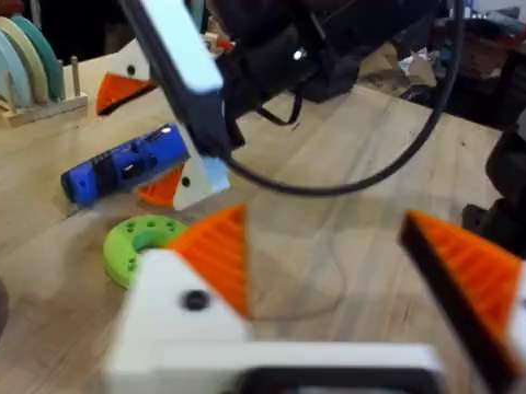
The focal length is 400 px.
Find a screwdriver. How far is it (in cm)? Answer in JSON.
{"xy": [126, 164], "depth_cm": 44.3}
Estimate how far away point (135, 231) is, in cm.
37.9
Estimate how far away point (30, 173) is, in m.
0.456
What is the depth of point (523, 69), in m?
1.692
